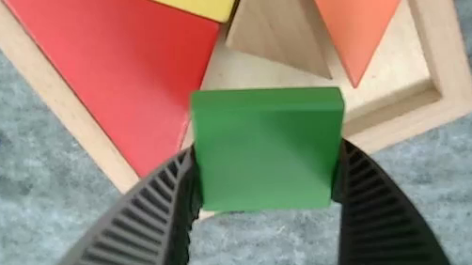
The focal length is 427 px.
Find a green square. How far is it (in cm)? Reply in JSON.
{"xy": [266, 150], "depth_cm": 11.1}
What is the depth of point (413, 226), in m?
0.090
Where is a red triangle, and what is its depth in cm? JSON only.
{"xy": [101, 59], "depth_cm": 12.3}
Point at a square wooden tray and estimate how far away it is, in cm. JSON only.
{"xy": [448, 59], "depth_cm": 12.8}
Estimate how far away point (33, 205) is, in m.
0.166
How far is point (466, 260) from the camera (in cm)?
18.4
